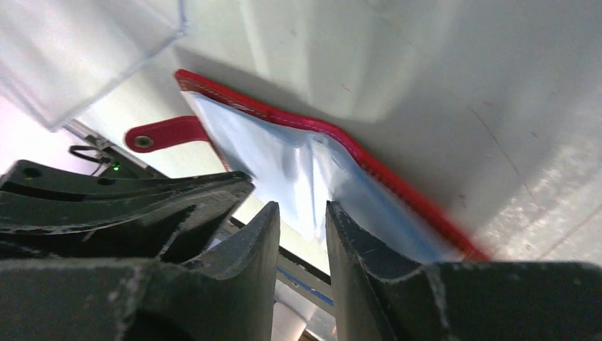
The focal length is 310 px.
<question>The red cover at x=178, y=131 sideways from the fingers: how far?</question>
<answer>Left by 7.6 centimeters.</answer>
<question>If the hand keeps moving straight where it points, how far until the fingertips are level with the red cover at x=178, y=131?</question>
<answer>5.6 centimeters.</answer>
